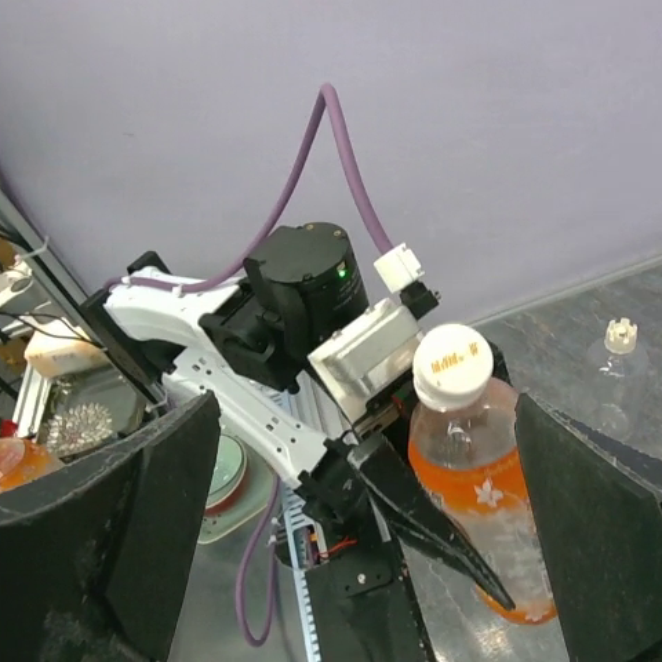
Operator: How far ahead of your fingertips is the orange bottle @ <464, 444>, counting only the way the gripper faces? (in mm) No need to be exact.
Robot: 27
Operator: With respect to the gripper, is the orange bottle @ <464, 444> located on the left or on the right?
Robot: right
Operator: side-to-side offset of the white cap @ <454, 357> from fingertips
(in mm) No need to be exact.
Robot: right 33
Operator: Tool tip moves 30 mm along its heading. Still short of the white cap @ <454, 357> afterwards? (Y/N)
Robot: Y.
